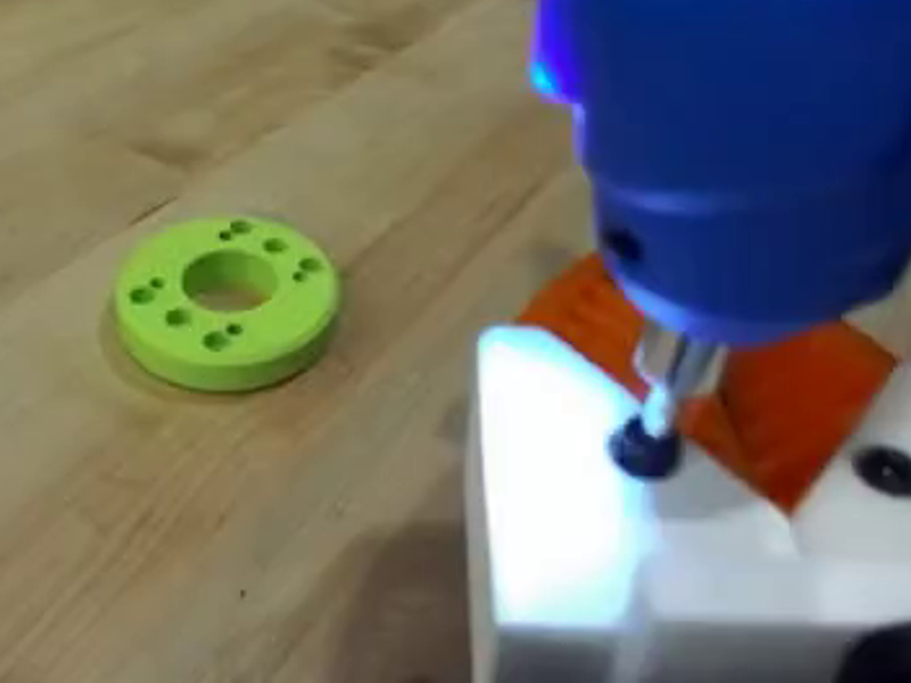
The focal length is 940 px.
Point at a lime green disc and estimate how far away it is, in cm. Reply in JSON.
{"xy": [226, 285], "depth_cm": 39.8}
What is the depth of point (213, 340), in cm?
36.1
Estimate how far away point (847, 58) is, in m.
0.103
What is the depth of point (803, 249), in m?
0.119
